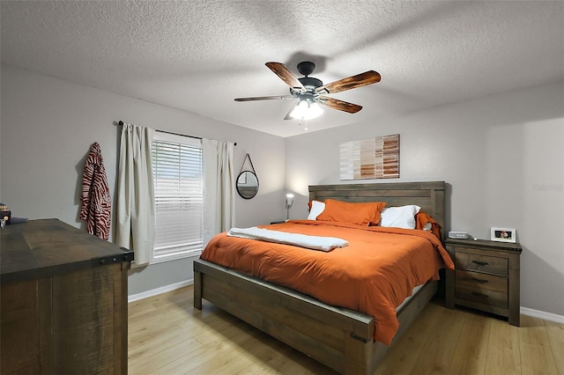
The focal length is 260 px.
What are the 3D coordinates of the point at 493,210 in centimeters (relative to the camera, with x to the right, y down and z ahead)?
(238, 26, 289)

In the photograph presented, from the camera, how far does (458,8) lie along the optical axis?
1.59m

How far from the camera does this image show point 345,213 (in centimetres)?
364

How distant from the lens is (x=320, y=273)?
1.79 metres

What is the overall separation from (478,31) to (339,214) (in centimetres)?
246

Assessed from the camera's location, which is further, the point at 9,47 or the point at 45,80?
the point at 45,80

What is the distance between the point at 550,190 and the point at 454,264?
1.18 m

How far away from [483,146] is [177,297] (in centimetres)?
403

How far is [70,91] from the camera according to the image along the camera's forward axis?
8.62ft

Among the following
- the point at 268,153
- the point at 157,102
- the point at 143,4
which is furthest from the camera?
the point at 268,153

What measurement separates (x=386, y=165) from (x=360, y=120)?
0.79m

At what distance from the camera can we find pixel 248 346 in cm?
210

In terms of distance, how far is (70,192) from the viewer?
2.62 metres

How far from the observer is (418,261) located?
7.25 ft

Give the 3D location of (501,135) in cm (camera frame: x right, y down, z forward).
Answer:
(245, -58, 286)

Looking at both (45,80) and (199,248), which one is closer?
(45,80)

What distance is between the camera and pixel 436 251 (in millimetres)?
2691

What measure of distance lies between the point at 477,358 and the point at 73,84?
4396mm

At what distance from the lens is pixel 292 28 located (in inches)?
69.5

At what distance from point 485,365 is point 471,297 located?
3.21 feet

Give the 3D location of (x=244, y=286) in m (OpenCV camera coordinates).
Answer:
(-0.33, 0.87, 2.25)

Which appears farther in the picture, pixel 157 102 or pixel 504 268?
pixel 157 102

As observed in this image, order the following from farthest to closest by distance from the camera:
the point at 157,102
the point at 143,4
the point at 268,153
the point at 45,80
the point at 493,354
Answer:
1. the point at 268,153
2. the point at 157,102
3. the point at 45,80
4. the point at 493,354
5. the point at 143,4
